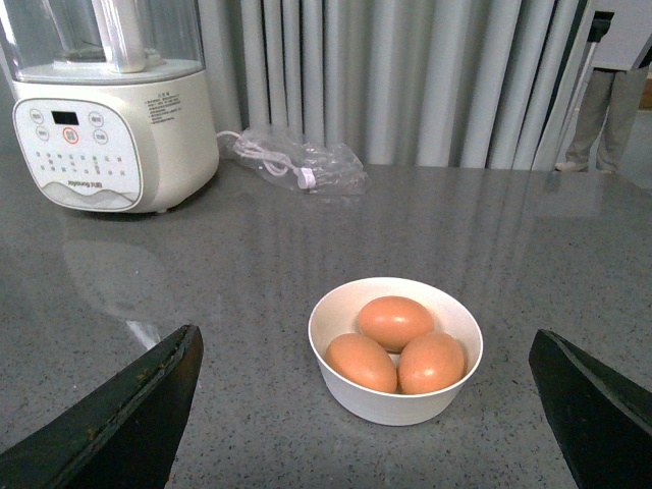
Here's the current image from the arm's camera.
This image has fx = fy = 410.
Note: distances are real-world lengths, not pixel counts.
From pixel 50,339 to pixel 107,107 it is 245 millimetres.
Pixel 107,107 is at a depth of 427 millimetres.
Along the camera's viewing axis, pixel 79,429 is 64 millimetres out.
